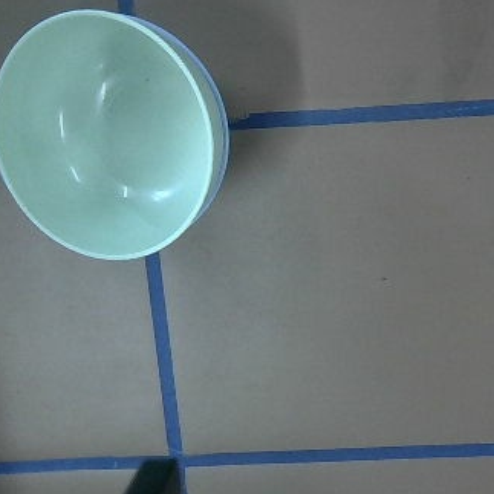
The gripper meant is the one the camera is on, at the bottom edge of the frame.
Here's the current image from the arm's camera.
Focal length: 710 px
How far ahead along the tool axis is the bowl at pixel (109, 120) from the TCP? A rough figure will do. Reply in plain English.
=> Depth-wise, along the approach, the bowl lies in front of the fingers by 298 mm.
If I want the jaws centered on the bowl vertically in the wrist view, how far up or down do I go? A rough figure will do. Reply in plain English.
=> In the gripper frame, the bowl's up/down displacement from the approach line is 85 mm up.
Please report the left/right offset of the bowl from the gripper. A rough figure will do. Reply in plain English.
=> In the left-right direction, the bowl is displaced from the claw by 157 mm left.
